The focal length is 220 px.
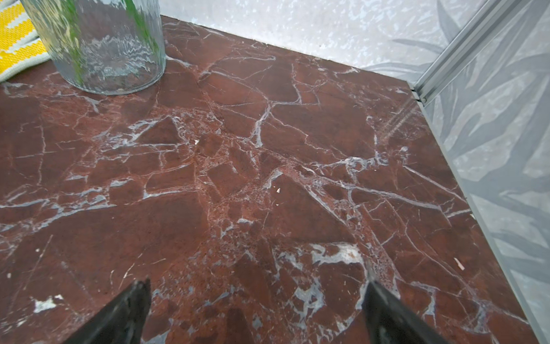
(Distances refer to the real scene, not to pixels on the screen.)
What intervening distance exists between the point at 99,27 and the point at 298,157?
24.1cm

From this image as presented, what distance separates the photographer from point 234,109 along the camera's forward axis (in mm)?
280

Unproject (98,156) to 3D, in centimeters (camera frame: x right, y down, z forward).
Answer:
(-17.1, -1.4, 19.6)

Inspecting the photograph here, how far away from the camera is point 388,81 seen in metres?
0.433

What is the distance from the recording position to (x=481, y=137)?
393 mm

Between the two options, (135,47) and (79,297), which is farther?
(135,47)

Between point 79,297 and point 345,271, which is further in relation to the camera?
point 345,271

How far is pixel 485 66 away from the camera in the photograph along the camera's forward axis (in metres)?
0.399

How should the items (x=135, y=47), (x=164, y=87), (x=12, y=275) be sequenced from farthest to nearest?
1. (x=164, y=87)
2. (x=135, y=47)
3. (x=12, y=275)

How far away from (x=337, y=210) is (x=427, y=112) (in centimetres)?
38.9

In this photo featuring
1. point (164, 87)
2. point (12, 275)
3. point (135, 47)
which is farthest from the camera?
point (164, 87)

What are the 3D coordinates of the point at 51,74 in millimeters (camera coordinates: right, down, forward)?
(-262, -106, 228)

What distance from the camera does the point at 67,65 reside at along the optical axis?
206mm

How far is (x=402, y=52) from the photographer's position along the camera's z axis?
443 mm

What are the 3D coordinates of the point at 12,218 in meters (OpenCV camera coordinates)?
(-0.204, 0.034, 0.152)

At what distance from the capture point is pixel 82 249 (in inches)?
6.16

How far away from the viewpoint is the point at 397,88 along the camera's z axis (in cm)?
42.7

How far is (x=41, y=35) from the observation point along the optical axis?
0.625 feet

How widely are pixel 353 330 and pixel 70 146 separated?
0.296m

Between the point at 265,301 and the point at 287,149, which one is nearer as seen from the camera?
the point at 265,301

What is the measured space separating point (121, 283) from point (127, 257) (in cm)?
1.7

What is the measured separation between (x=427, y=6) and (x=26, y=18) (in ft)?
1.992

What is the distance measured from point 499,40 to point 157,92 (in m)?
0.535
